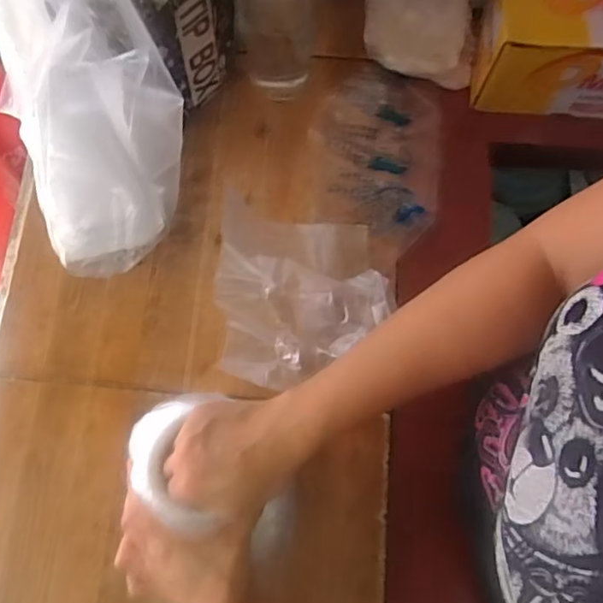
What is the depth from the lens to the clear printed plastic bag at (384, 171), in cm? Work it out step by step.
Edge pixels: (375, 63), (375, 251)
True size parallel to the image plane ≈ 20.4 cm
Size in the image = 251 − 63 = 188 px
Focal length ≈ 560 px
Distance from the camera = focal length × true size / size in the image = 560 × 20.4 / 188 = 60.8 cm
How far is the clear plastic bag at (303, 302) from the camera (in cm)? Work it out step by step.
Edge pixels: (239, 194), (240, 379)
True size parallel to the image plane ≈ 17.7 cm
Size in the image = √((240 − 239)² + (379 − 194)²) = 185 px
Distance from the camera = focal length × true size / size in the image = 560 × 17.7 / 185 = 53.6 cm
